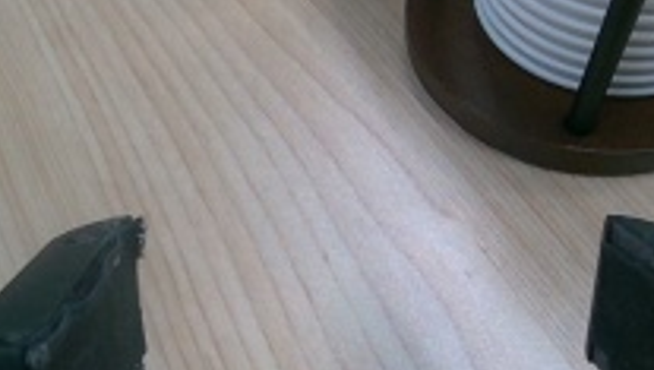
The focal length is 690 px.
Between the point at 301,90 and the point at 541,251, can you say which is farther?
the point at 301,90

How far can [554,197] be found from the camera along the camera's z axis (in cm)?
18.3

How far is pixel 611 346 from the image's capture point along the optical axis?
0.316ft

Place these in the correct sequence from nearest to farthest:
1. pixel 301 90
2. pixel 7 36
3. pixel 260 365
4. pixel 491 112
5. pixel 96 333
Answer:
1. pixel 96 333
2. pixel 260 365
3. pixel 491 112
4. pixel 301 90
5. pixel 7 36

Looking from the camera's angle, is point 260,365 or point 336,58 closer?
point 260,365

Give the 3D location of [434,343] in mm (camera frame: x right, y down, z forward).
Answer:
(26, 38, 165)

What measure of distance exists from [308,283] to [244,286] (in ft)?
0.055

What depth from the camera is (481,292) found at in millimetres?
171

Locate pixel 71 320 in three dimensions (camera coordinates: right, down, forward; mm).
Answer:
(-27, 14, 70)

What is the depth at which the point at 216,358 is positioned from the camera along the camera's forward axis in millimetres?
168

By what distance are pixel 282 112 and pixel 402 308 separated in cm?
7.3

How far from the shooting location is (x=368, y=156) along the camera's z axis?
0.196 meters

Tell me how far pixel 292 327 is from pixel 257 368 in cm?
1.3

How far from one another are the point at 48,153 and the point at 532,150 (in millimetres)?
142

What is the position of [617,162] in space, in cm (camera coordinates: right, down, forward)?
(7.5, -0.6, 18.0)

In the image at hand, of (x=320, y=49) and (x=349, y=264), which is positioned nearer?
(x=349, y=264)

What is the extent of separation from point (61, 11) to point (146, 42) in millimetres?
39

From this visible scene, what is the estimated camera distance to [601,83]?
0.162 metres

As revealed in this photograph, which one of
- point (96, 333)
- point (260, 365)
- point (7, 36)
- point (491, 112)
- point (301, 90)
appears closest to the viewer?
point (96, 333)

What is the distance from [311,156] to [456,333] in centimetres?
6.6

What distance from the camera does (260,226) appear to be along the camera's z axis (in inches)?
7.39

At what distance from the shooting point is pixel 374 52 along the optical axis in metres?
0.218

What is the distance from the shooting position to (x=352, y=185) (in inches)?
7.56
